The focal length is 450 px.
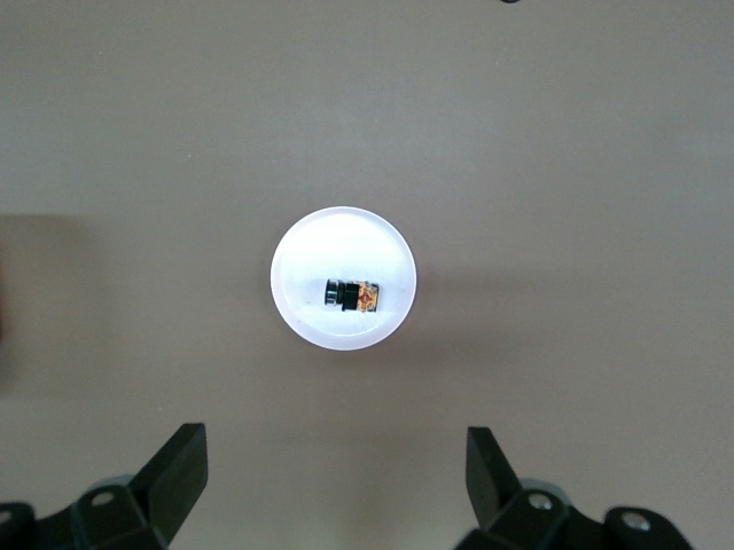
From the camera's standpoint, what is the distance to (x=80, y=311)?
0.60 m

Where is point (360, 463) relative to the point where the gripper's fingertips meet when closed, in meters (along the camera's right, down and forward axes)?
(-0.002, 0.202, 0.457)

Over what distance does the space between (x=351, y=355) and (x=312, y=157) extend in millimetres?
265

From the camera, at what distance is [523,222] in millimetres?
565

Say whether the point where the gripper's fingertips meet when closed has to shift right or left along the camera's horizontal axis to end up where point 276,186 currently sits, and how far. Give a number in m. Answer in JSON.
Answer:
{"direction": "left", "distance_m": 0.108}

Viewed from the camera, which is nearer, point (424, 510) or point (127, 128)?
point (127, 128)

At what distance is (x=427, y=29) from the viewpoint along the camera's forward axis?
0.53m

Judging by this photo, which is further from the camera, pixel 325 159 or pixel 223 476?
pixel 223 476

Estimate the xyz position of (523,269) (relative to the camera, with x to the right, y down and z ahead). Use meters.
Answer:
(0.199, -0.009, 0.574)

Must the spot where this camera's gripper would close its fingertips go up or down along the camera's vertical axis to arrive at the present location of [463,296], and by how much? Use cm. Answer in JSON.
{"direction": "up", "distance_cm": 3.4}

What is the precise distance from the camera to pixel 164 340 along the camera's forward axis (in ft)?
1.99

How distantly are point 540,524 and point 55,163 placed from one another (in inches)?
26.94

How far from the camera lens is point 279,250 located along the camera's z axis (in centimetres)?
56.5

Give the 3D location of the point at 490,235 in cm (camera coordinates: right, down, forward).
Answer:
(15.4, -5.3, 56.9)

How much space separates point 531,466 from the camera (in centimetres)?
60.8

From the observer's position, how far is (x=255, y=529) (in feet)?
2.10

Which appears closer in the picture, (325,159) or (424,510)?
(325,159)

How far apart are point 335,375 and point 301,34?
436mm

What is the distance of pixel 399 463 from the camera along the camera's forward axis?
0.62 metres

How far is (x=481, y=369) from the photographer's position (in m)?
0.59

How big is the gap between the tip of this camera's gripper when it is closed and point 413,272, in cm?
40.9

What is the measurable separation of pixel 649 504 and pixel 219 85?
80.2 centimetres

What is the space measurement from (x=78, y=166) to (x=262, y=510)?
0.54 metres

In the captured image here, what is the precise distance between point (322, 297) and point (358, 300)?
0.06 meters

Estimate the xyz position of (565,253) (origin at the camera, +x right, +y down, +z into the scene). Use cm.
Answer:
(25.2, -3.0, 56.9)
